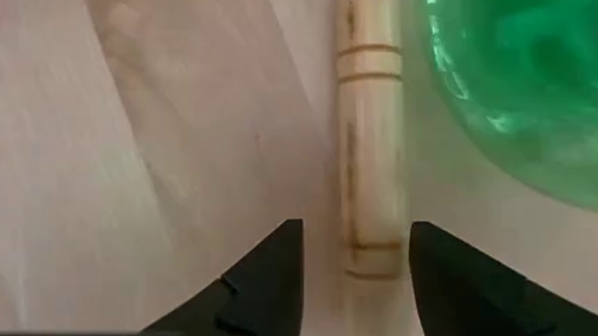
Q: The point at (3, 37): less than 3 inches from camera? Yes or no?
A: No
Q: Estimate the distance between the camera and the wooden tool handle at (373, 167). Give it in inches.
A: 4.5 inches
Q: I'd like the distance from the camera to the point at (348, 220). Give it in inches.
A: 4.5 inches
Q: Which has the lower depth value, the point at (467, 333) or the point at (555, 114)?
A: The point at (467, 333)
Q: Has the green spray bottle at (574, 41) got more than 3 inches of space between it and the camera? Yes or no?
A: Yes
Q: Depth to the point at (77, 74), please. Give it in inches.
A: 4.8 inches
